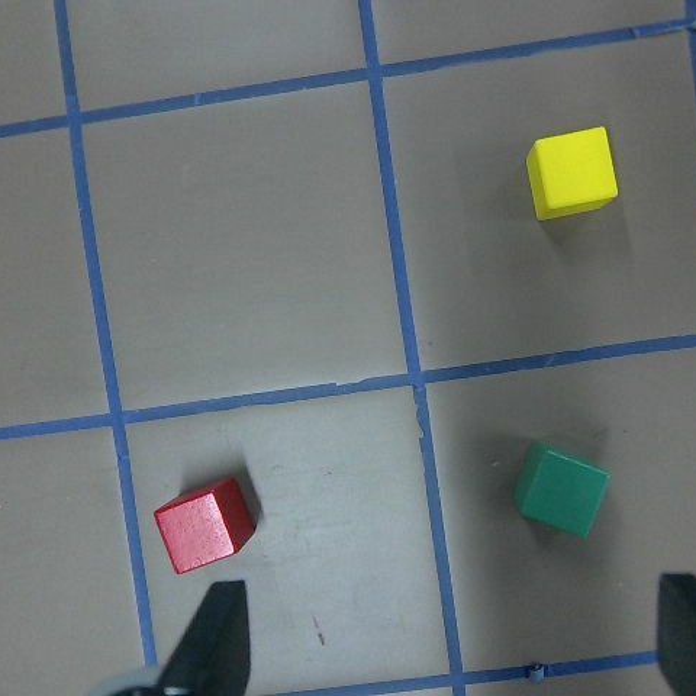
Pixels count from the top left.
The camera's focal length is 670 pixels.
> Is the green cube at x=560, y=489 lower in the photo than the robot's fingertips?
no
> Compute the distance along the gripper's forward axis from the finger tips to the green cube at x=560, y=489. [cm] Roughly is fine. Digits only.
30
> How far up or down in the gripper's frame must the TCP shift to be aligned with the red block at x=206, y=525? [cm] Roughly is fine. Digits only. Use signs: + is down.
10
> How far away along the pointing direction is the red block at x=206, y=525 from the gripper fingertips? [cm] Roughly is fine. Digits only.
31
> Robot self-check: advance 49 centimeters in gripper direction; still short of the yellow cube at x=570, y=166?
no
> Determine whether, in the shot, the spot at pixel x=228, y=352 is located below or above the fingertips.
above
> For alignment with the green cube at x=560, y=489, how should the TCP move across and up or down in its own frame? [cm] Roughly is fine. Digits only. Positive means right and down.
[10, 7]
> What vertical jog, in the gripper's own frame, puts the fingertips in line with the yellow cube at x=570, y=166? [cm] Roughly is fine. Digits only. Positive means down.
-15
